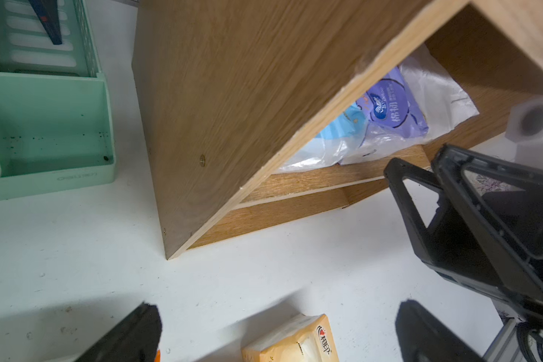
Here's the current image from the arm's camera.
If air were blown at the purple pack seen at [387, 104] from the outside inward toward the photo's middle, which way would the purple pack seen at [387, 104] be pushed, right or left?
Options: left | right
left

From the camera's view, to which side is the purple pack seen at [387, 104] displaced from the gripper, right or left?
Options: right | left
right

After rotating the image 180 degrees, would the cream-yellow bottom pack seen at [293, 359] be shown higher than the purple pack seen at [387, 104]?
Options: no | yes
yes

